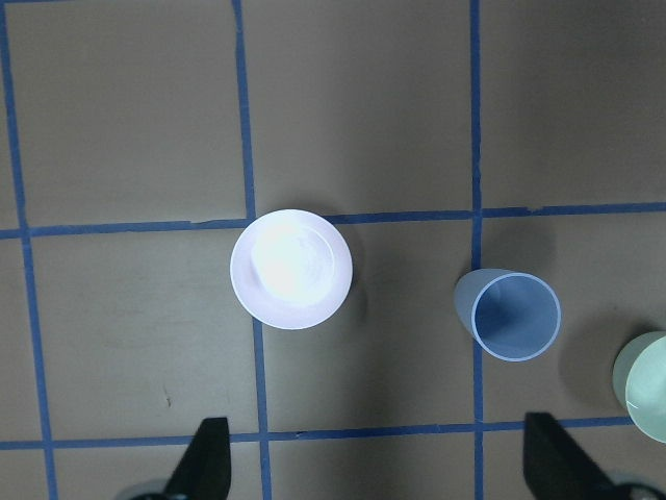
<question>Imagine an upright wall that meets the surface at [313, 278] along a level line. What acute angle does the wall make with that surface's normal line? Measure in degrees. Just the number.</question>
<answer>8</answer>
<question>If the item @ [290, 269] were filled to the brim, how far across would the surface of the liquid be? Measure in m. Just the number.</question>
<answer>0.113</answer>
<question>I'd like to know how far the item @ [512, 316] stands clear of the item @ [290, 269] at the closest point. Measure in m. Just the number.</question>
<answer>0.103</answer>
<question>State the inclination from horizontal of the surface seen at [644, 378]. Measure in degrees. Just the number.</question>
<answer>5</answer>
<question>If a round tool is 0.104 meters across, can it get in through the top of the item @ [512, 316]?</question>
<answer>No.</answer>
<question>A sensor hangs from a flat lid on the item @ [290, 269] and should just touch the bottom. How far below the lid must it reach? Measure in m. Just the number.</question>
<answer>0.038</answer>
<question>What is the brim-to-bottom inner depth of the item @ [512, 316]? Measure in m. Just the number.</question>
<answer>0.102</answer>
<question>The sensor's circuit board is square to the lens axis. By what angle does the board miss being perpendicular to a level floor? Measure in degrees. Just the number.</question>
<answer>84</answer>
